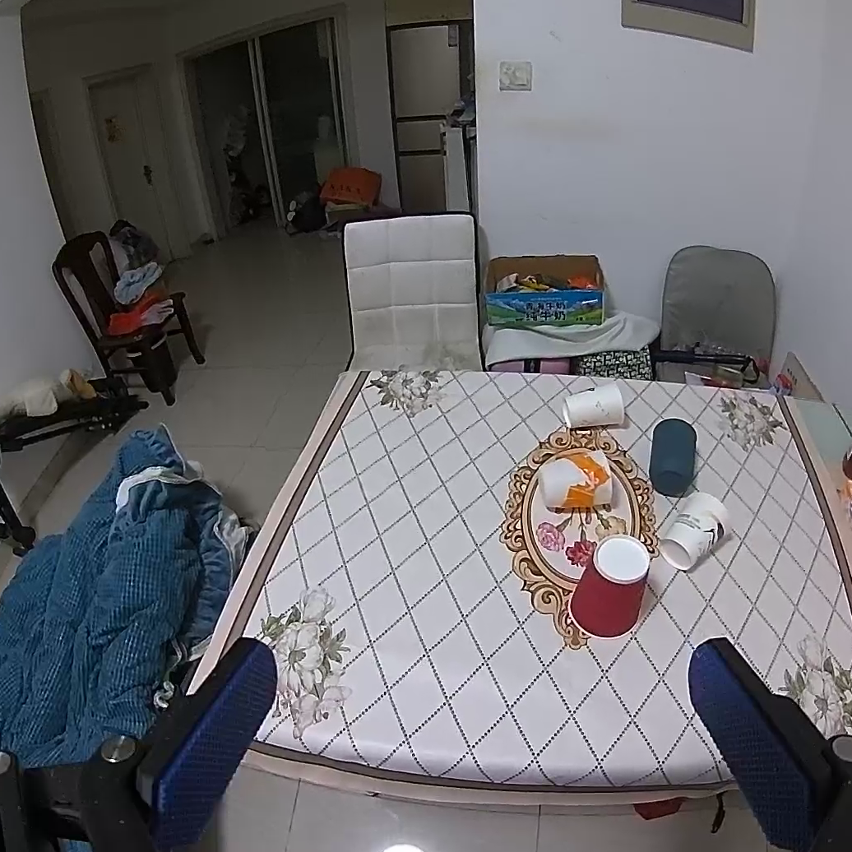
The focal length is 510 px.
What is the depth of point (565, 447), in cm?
80.1
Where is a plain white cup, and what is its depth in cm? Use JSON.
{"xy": [697, 525], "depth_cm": 61.0}
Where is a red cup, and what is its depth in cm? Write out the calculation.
Pixel: (606, 600)
Endpoints: (581, 579), (643, 592)
Apparent span = √((643 - 581)² + (592 - 579)²) = 63 px
Actual span ≈ 7.0 cm
Distance = focal length · actual span / apparent span = 510 · 7.0 / 63 = 56.7 cm
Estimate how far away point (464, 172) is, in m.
2.549
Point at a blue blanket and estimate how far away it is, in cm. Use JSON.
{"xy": [90, 615], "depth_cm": 85.4}
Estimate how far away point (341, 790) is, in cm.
106.0
